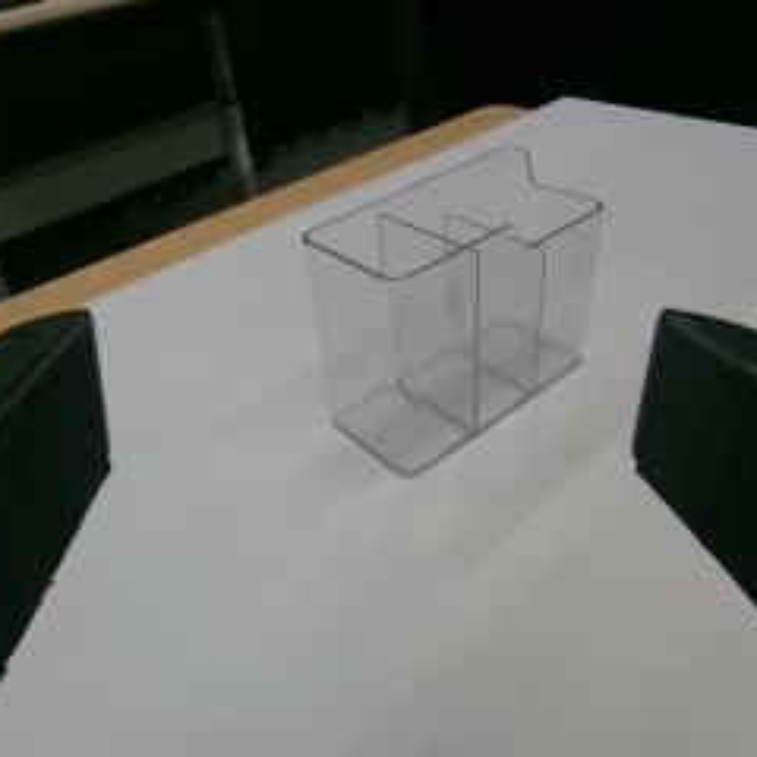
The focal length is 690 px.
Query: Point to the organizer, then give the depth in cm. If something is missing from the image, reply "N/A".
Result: (455, 310), 27.3 centimetres
